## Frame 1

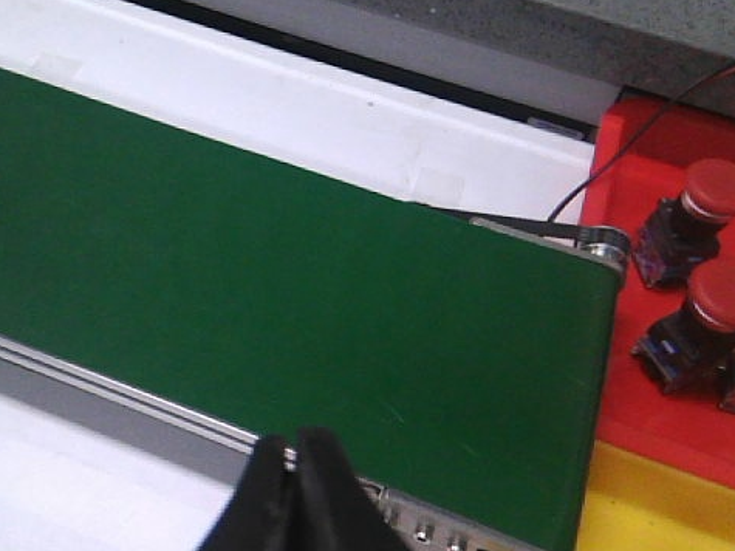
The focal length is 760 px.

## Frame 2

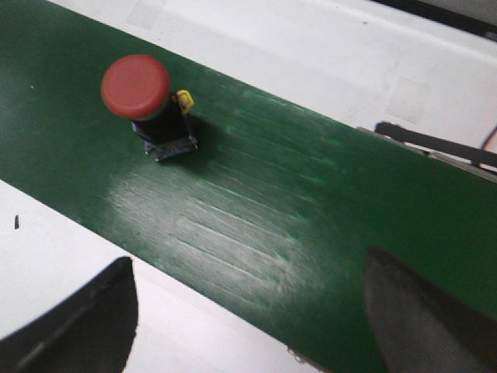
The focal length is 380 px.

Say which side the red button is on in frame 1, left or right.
right
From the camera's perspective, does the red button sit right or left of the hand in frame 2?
left
